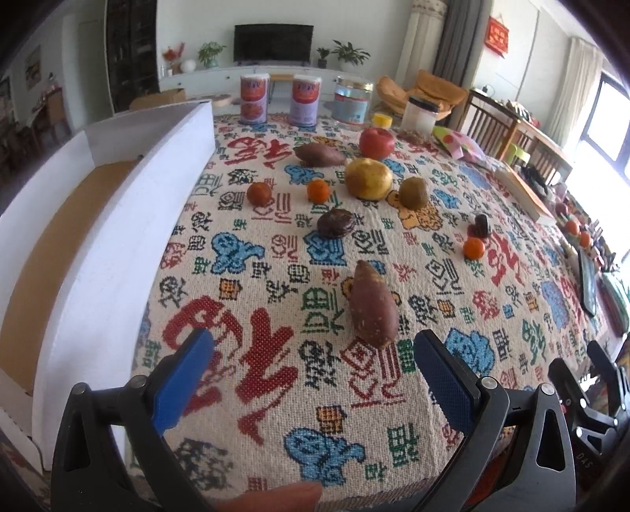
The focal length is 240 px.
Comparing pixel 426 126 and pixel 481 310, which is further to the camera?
pixel 426 126

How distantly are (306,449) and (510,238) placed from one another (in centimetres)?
45.7

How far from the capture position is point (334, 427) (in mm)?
154

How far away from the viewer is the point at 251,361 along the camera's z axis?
0.181m

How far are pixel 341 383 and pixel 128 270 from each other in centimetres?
20.0

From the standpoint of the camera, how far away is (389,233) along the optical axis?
293mm

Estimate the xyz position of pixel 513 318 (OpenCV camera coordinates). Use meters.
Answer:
(0.264, 0.076, 0.230)

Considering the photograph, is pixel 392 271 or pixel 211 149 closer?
pixel 392 271

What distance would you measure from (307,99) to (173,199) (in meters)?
0.357

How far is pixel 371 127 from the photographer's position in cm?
52.3

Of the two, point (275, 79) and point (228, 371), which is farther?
point (275, 79)

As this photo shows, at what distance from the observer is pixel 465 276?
263 mm

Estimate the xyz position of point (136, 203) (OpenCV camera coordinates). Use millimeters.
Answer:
(-152, -50, 168)

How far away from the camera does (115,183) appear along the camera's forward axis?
11.58 inches

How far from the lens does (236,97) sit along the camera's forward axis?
2.127 m

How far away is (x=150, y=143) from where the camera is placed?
1.080 feet

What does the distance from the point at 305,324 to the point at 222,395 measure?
0.306ft

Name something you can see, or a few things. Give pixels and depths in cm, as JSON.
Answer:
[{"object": "white open cardboard box", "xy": [118, 221], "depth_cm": 14.4}, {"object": "sweet potato", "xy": [372, 305], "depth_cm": 18.6}, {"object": "red apple", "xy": [377, 142], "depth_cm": 38.1}, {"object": "dark date", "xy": [336, 223], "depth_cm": 25.8}, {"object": "kiwi", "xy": [414, 191], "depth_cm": 31.0}, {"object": "yellow apple", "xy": [368, 177], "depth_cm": 29.5}]
